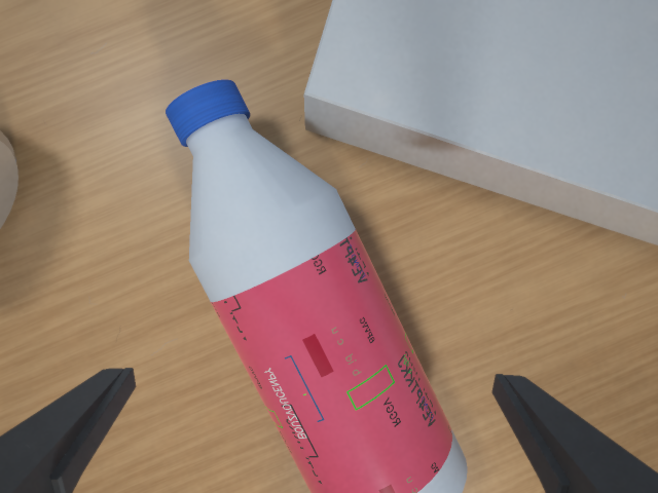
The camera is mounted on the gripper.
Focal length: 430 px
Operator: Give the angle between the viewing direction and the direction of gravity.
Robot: 5 deg
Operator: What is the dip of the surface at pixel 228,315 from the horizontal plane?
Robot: 49 deg
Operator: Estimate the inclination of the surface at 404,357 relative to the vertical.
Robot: 33 deg
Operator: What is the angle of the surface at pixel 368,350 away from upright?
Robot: 60 deg
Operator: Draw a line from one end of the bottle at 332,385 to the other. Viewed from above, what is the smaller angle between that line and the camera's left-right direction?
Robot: 64 deg
